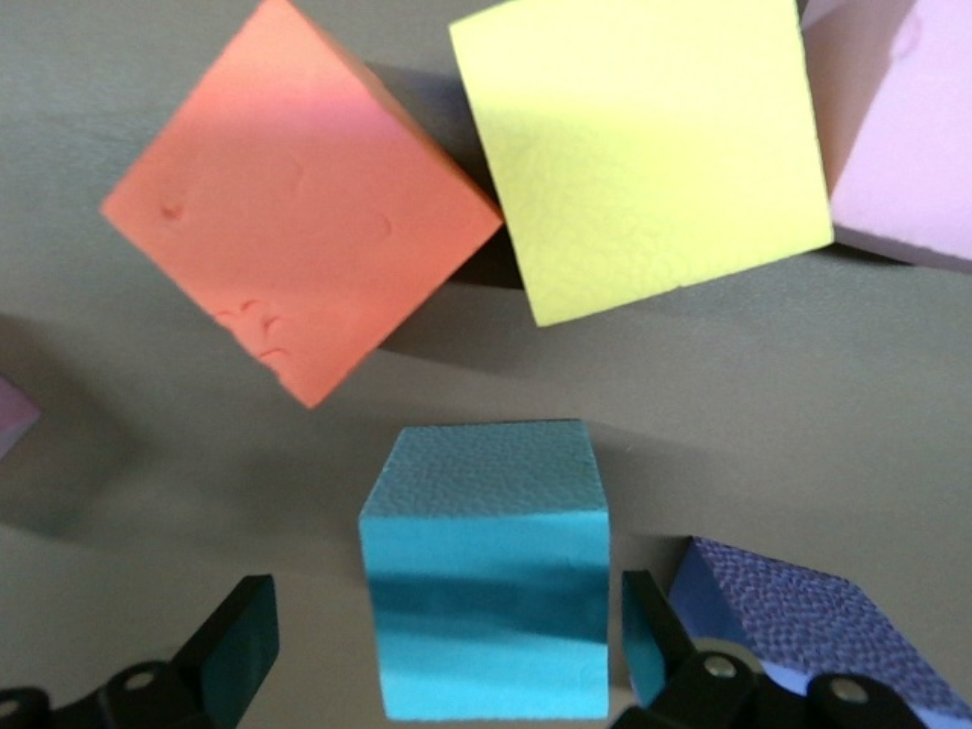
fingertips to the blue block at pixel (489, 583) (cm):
2.8
